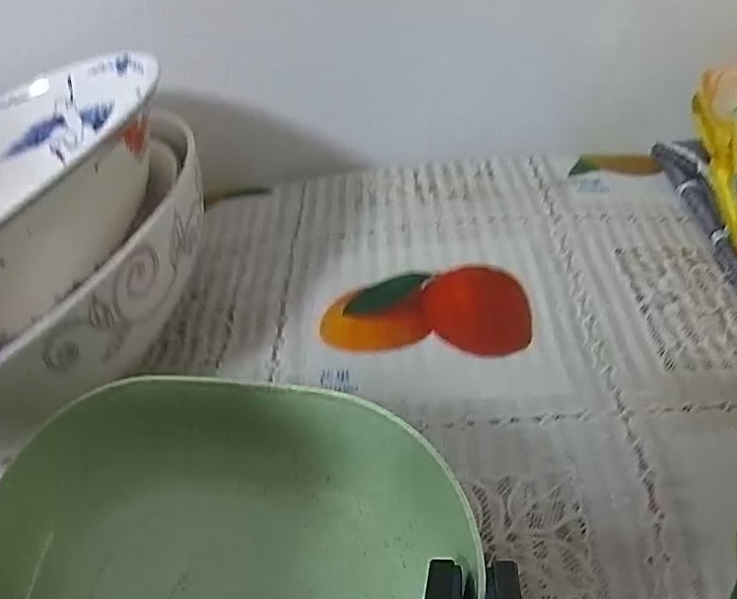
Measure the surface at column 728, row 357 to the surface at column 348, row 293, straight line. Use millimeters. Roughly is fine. approximately 158 millimeters
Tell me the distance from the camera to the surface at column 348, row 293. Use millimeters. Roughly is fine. approximately 257 millimeters
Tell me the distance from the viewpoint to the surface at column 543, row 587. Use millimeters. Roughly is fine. approximately 153 millimeters
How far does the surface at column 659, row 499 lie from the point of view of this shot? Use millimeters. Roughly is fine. approximately 165 millimeters
